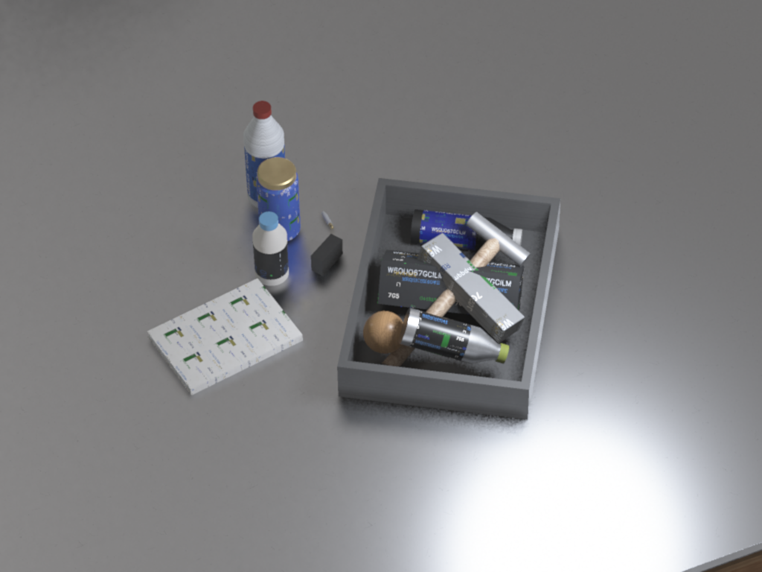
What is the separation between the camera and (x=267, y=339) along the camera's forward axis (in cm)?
456.7

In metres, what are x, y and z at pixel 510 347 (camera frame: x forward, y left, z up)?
(4.567, -0.206, -0.098)

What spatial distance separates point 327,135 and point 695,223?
643 millimetres

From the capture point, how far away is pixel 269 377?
4537 mm

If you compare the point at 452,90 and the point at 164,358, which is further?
the point at 452,90

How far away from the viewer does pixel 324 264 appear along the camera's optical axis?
4.656 m

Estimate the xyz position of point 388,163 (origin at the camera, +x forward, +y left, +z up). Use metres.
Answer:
(4.830, -0.012, 0.206)

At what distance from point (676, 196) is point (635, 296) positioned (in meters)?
0.231

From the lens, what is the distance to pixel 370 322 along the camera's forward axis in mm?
4492

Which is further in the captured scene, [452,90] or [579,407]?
[452,90]

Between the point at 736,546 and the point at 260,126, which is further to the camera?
the point at 260,126

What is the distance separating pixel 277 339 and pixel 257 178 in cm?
26.9

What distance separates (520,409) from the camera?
446.0 centimetres

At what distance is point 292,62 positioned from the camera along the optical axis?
498.5cm

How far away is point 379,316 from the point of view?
4.491 metres

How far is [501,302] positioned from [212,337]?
1.524ft

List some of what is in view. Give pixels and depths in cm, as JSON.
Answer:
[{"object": "book", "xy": [225, 336], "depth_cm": 457.3}, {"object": "bottle", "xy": [270, 250], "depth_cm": 459.3}]

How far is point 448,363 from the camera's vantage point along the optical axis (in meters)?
4.548
